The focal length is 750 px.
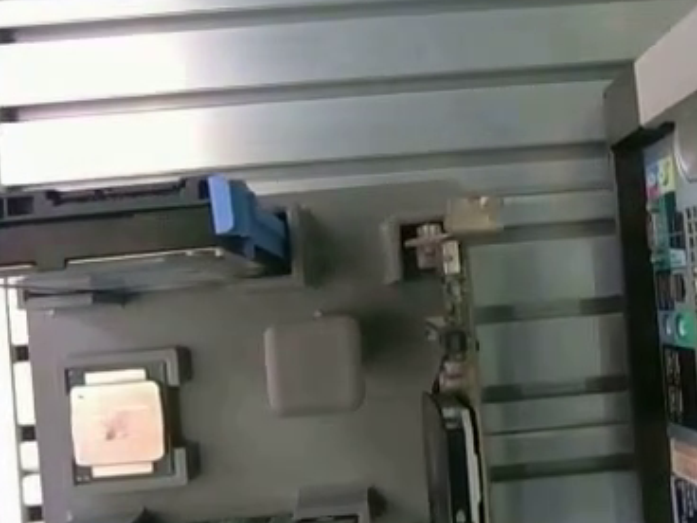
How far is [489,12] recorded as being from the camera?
38.1cm

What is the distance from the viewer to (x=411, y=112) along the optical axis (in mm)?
379

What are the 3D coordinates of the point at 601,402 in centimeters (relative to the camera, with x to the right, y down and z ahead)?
(12.8, 7.2, 36.8)

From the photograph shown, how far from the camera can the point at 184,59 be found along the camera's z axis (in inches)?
15.16

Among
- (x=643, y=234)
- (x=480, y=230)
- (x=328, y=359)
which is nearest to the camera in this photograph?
(x=328, y=359)

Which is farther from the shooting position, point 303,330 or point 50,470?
point 50,470

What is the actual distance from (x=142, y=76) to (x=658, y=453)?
0.317 metres

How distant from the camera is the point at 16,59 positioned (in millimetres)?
388

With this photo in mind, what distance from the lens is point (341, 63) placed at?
1.254ft

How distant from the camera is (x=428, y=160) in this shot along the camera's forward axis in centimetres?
37.8

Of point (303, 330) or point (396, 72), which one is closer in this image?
point (303, 330)

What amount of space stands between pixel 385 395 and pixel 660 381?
0.133 meters

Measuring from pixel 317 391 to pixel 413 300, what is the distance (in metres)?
0.144

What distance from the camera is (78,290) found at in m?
0.331

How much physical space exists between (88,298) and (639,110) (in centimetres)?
25.6

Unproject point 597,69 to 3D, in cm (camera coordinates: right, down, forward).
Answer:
(12.8, -9.9, 37.7)

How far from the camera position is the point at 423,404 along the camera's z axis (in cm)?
33.1
